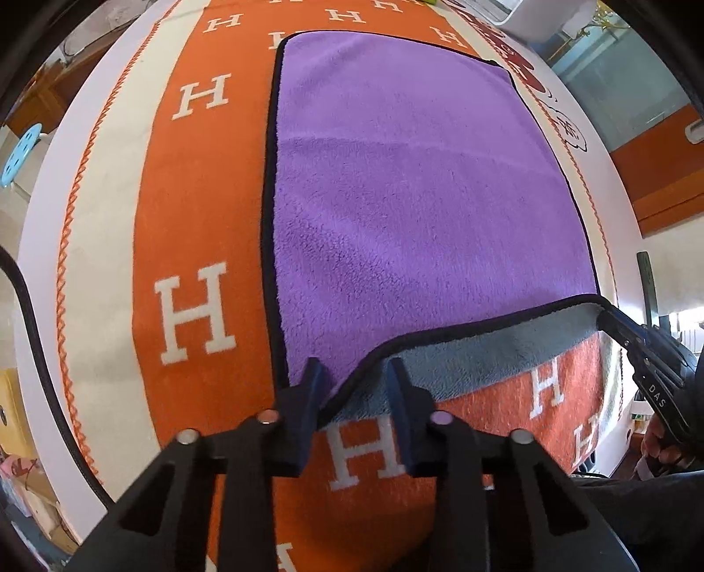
In camera coordinates, the point at (160, 225) has a depth of 5.0 inches.
Measured in 3D, the distance from the orange blanket at (198, 211) to the purple towel at (414, 185) is 5.2 inches.
From the viewpoint of this photo, the point at (280, 104) is 5.9 inches away.
The distance from the camera to the orange blanket at (198, 211) is 5.2 inches.
Seen from the camera, the point at (291, 222) lies at a depth of 5.4 inches.
In this image, the depth of the purple towel at (414, 185) is roughly 6.2 inches.
Between the point at (218, 177) and the point at (280, 104), the distance is 2.8 inches.
